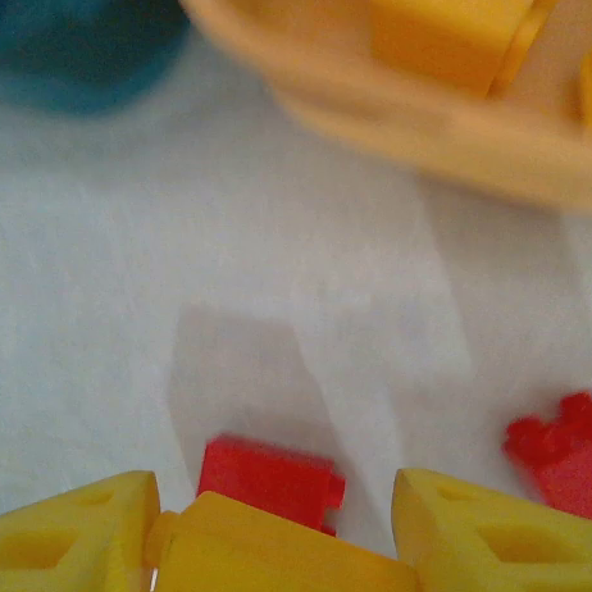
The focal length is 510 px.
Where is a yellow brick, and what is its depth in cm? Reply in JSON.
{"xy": [286, 568], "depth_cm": 7.3}
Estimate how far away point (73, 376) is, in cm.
17.9
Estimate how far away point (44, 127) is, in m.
0.188
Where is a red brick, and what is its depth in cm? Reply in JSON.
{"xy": [271, 478], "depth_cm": 14.7}
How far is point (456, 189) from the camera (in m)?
0.156
